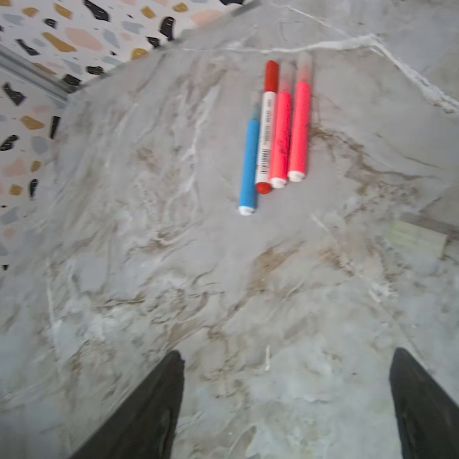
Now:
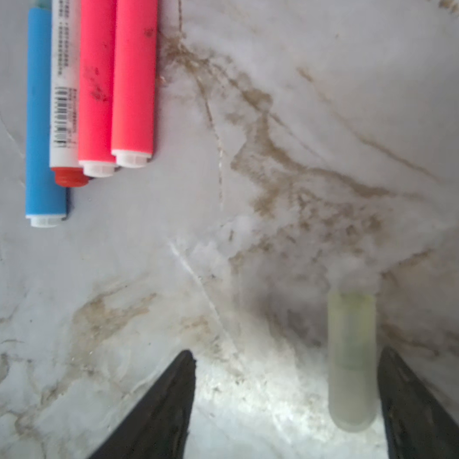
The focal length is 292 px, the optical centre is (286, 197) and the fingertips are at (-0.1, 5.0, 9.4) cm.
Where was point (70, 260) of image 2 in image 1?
[253, 233]
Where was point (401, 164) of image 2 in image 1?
[424, 165]
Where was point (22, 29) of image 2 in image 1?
[240, 130]
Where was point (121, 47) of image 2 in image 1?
[295, 131]
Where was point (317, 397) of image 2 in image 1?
[392, 274]
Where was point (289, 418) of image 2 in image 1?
[378, 288]
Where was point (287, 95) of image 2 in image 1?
[370, 144]
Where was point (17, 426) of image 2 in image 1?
[209, 334]
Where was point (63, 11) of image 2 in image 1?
[267, 120]
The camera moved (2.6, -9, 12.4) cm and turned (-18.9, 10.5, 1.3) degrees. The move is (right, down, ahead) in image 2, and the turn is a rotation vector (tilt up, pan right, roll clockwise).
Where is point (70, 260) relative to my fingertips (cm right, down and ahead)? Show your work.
In image 1: (253, 233)
Lens distortion: small
Without the rotation = (253, 233) rotated by (18.9, -10.5, -1.3) degrees = (195, 136)
Disparity in x = 195 - 70 = 125 px
Pixels from centre = 195 - 286 = -91 px
Depth = (focal length * move right - pixels from centre * move ahead) / disparity = (292 * 2.6 - (-91) * 12.4) / 125 = (759.2 - (-1128.4)) / 125 = 1887.6 / 125 = 15.1 cm
Right of the camera ≈ -11.2 cm
Down from the camera ≈ 3.0 cm
From the fingertips = (right, down, depth) - fingertips = (-11.2, 3.0, 15.1) - (-0.1, 5.0, 9.4) = (-11.1, -2.0, 5.7) cm
Between the fingers? no
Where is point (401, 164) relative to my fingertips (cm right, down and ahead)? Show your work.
In image 1: (424, 165)
Lens distortion: small
Without the rotation = (424, 165) rotated by (18.9, -10.5, -1.3) degrees = (371, 63)
Disparity in y = 63 - 164 = -101 px
Pixels from centre = 63 - 197 = -134 px
Depth = (focal length * move down - pixels from centre * move ahead) / disparity = (292 * (-9) - (-134) * 12.4) / (-101) = (-2628 - (-1661.6)) / (-101) = -966.4 / (-101) = 9.6 cm
Right of the camera = (x - centre x) * depth / focal length = (401 - 286) * 9.6 / 292 = 3.8 cm
Down from the camera = (y - centre y) * depth / focal length = (164 - 197) * 9.6 / 292 = -1.1 cm
From the fingertips = (right, down, depth) - fingertips = (3.8, -1.1, 9.6) - (-0.1, 5.0, 9.4) = (3.9, -6.1, 0.2) cm
Between the fingers? no
